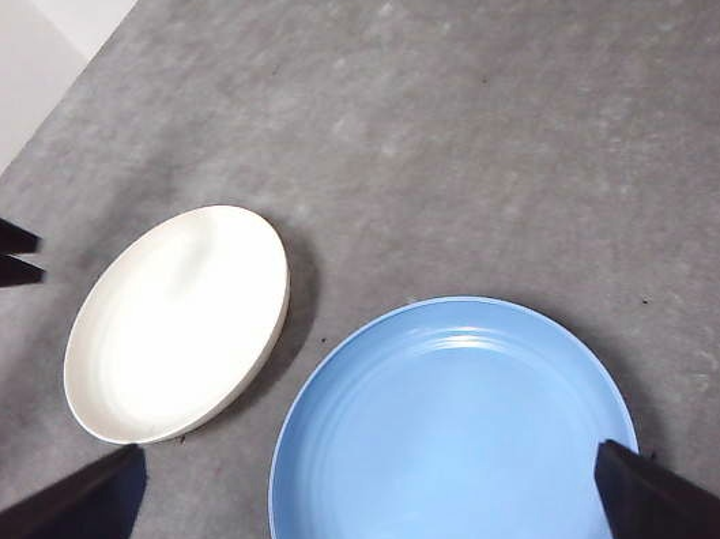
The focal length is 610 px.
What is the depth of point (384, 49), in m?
0.547
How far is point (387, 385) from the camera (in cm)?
37.2
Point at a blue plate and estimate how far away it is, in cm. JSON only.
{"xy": [436, 513], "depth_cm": 32.9}
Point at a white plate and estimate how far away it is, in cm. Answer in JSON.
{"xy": [178, 323], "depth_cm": 48.3}
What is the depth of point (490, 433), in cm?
33.8
